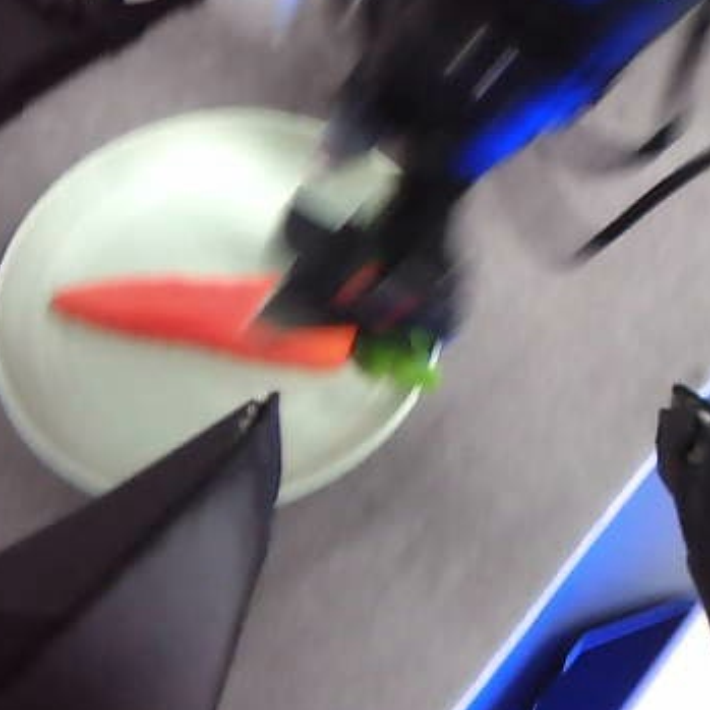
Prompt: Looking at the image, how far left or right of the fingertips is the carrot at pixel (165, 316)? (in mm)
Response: Left 135 millimetres.

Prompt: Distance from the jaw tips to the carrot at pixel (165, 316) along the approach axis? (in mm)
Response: ~252 millimetres.

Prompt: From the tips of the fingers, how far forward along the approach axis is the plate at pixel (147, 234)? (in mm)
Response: ~300 millimetres.

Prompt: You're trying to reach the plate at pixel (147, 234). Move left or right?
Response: Left.

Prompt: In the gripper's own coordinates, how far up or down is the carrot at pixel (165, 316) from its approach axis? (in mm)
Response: Down 104 millimetres.

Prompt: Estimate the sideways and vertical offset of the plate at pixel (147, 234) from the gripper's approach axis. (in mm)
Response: Left 157 millimetres; down 84 millimetres.

